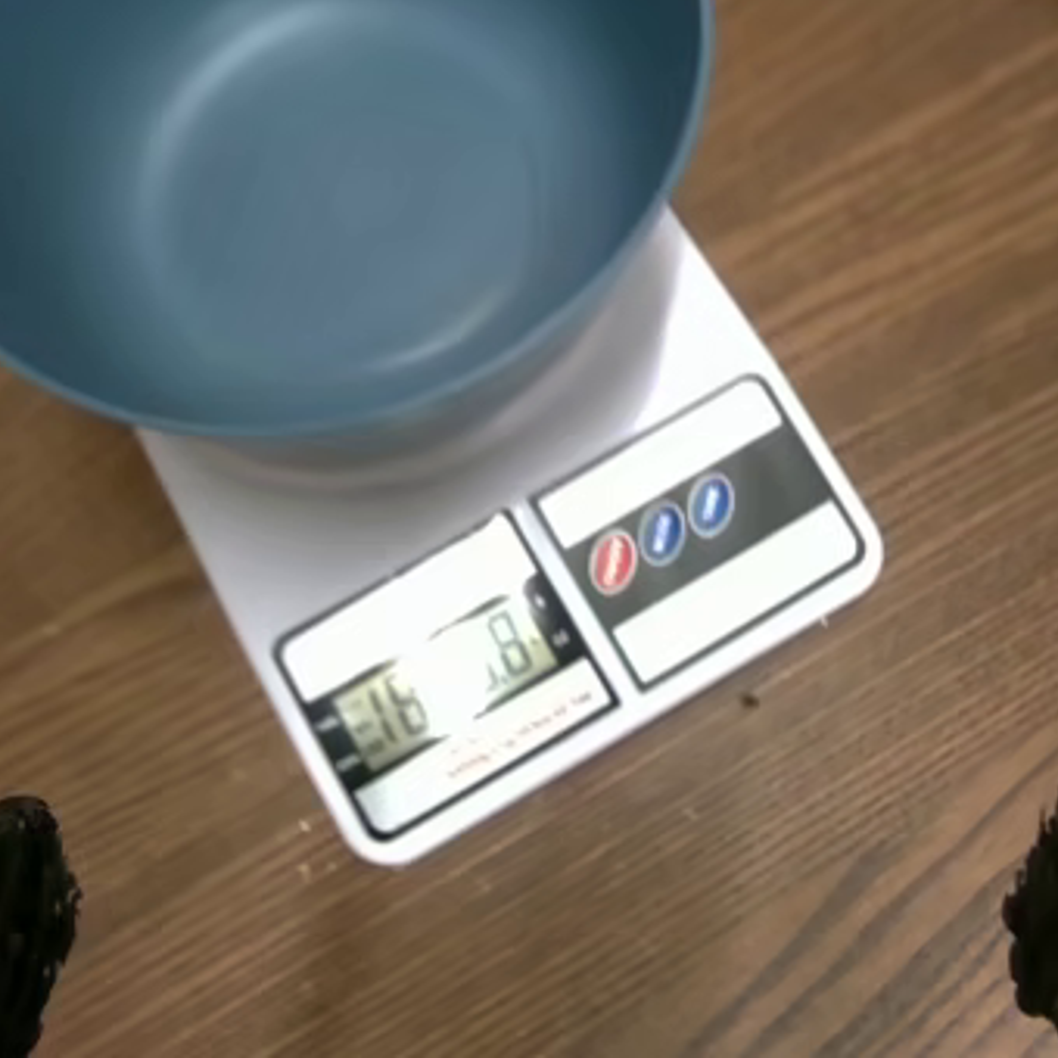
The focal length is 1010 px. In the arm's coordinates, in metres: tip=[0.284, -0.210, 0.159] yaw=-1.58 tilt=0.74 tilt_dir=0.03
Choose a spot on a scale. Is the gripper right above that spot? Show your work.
Scale: at (493, 592)
Going straight down, the gripper lands at: (580, 815)
Gap right in the image ≈ -0.021 m
Gap up in the image ≈ 0.054 m
Image right, in the arm's axes = (cos(yaw), sin(yaw)) = (cos(-1.58), sin(-1.58)) = (-0.009, -1.000)
Image up, in the arm's axes = (-sin(yaw), cos(yaw)) = (1.000, -0.009)
Move = gap right × image right + gap up × image up = -0.021 × (-0.009, -1.000) + 0.054 × (1.000, -0.009) = (0.054, 0.021) m
Target = tip + move = (0.284, -0.210) + (0.054, 0.021) = (0.338, -0.189) m
Distance to move = √(0.054² + 0.021²) = 0.058 m
Lined up (within 0.02 m)? 0.058 ≥ 0.02, so no
